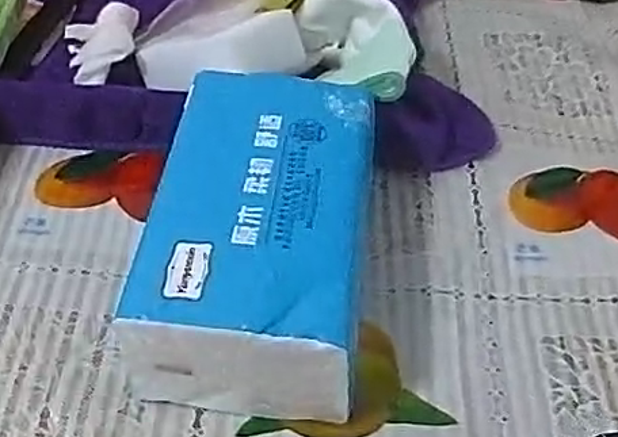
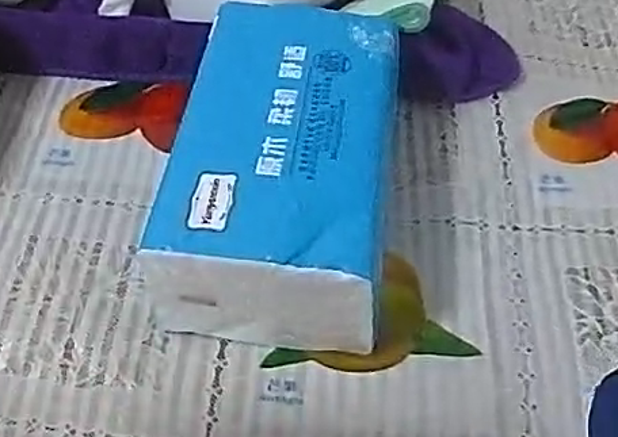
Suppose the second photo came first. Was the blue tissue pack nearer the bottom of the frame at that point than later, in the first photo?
No.

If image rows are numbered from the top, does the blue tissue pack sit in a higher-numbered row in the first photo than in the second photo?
Yes.

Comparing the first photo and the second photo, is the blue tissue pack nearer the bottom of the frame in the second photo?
No.

